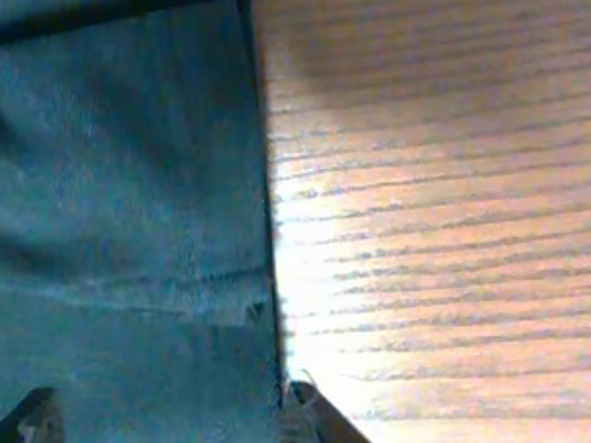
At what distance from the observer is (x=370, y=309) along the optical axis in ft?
0.553

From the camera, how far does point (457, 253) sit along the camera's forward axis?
6.52 inches

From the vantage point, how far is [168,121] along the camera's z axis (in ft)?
0.482

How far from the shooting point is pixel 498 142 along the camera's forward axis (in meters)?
0.158

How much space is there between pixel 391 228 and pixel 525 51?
0.162 feet

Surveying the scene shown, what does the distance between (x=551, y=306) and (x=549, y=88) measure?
54 millimetres

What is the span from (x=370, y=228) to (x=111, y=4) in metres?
0.082

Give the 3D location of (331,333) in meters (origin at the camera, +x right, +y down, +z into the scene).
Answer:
(0.008, 0.029, 0.170)

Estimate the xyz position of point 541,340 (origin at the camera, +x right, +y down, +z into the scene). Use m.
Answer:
(0.060, 0.030, 0.174)

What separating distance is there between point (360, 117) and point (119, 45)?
59mm

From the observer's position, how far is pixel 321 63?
149mm

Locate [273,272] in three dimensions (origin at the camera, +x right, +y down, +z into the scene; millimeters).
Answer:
(-6, 13, 164)

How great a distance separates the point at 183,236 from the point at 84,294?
0.103 feet

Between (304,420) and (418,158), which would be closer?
(304,420)

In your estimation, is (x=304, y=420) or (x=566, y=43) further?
(x=566, y=43)

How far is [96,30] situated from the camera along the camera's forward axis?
0.140m

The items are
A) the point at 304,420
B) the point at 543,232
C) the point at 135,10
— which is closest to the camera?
the point at 304,420

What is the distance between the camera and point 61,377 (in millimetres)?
166

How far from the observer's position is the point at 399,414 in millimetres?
178

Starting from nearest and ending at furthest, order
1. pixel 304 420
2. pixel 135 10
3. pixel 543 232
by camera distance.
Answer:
pixel 304 420
pixel 135 10
pixel 543 232

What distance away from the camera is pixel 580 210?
16.4cm

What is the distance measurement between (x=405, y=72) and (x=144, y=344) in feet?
0.309

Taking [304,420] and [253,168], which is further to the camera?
[253,168]
